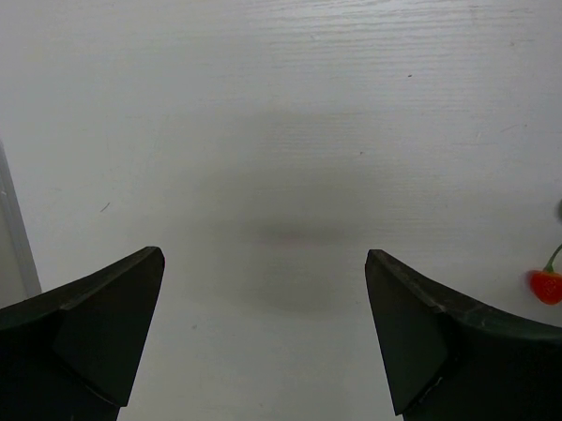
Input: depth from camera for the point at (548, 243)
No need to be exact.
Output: 274 mm from the camera.
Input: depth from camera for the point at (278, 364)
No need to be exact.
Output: 344 mm from the camera.
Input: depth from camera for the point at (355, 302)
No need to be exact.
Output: 312 mm from the camera.
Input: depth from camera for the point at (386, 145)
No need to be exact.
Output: 270 mm from the camera.
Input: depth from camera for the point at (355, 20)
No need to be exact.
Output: 247 mm from the camera.
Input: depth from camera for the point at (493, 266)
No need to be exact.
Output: 285 mm from the camera.
